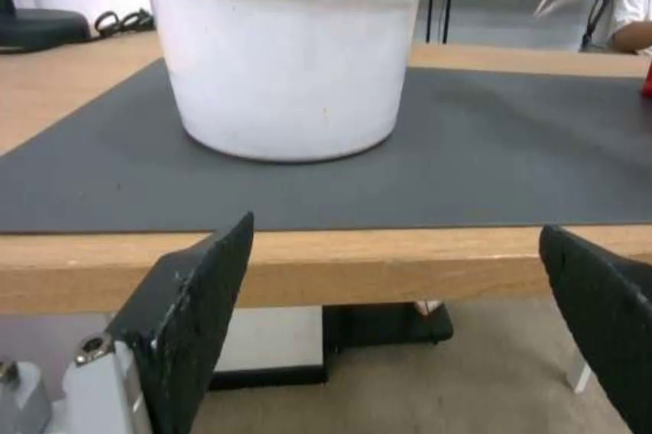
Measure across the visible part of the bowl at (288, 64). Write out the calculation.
True size ~ 18.3 cm
Edges: (164, 52), (404, 77)
Size in pixels = sqrt((404 - 164)**2 + (77 - 52)**2) = 241 px
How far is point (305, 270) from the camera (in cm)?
21.1
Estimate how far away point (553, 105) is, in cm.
45.7
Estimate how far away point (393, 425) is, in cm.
109.1
